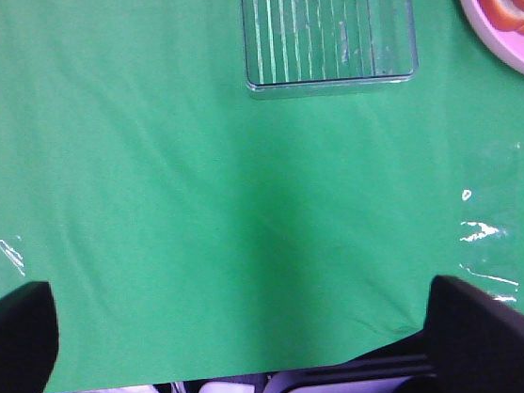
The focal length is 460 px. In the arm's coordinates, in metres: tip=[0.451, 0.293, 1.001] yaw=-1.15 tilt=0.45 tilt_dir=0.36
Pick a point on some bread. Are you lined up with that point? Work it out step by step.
Bread: at (502, 14)
Going straight down, the gripper lands at: (223, 253)
Offset right in the picture: about 0.228 m
Offset up in the picture: about 0.205 m
Picture right, in the arm's axes = (cos(yaw), sin(yaw)) = (cos(-1.15), sin(-1.15)) = (0.408, -0.913)
Picture up, in the arm's axes = (-sin(yaw), cos(yaw)) = (0.913, 0.408)
Move = offset right * picture right + offset up * picture up = 0.228 * (0.408, -0.913) + 0.205 * (0.913, 0.408) = (0.280, -0.125) m
Goal = tip + move = (0.451, 0.293) + (0.280, -0.125) = (0.731, 0.168) m
Length of the move = sqrt(0.280^2 + (-0.125)^2) = 0.307 m
Lined up (within 0.02 m)? 0.307 >= 0.02, so no
